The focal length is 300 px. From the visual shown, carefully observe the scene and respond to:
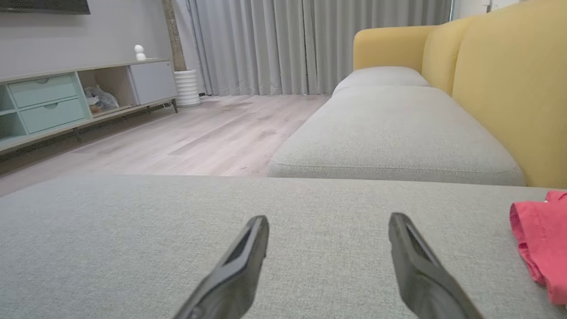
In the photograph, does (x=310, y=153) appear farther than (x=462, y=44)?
No

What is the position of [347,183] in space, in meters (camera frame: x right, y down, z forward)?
(0.094, 0.035, 0.432)

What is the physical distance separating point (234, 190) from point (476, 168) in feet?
1.473

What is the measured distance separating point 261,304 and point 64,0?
2.932m

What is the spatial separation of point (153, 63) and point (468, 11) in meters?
2.640

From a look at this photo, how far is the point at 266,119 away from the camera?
2621 millimetres

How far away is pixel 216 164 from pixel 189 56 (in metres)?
2.639

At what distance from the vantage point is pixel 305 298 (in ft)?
0.721

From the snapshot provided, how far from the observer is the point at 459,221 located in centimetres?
29.4

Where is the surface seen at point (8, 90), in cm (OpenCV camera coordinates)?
(-147.6, -36.7, 181.1)

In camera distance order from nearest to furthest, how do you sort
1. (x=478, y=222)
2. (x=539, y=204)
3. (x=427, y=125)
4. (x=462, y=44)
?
(x=539, y=204) → (x=478, y=222) → (x=427, y=125) → (x=462, y=44)

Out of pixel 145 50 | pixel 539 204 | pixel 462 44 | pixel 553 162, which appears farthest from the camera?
pixel 145 50

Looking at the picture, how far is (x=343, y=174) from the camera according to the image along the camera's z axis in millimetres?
604

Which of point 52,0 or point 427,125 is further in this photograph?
point 52,0

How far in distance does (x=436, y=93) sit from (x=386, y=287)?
1209mm

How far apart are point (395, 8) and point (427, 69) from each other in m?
1.429

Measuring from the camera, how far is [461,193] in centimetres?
37.1

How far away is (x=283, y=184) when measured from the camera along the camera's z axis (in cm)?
45.0

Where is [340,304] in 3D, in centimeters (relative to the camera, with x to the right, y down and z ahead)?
(4.2, 10.9, 20.9)

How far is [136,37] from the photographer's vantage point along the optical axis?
10.210 ft

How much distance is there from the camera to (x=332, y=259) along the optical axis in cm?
25.7

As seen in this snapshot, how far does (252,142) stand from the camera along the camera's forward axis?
2.021 meters

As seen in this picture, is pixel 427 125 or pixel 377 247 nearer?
pixel 377 247
